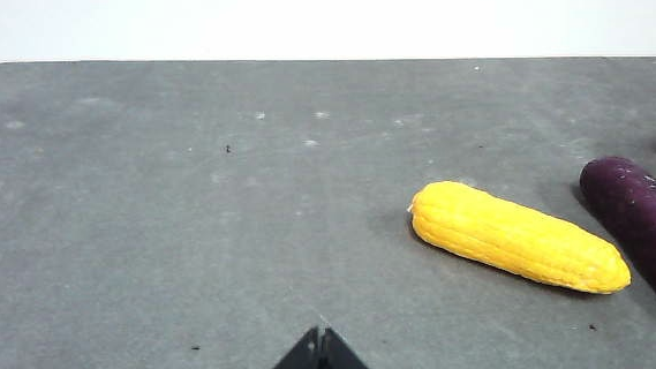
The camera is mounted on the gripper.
Edge to edge, how wide is the yellow corn cob at (476, 225)? Use centimetres. 4.2
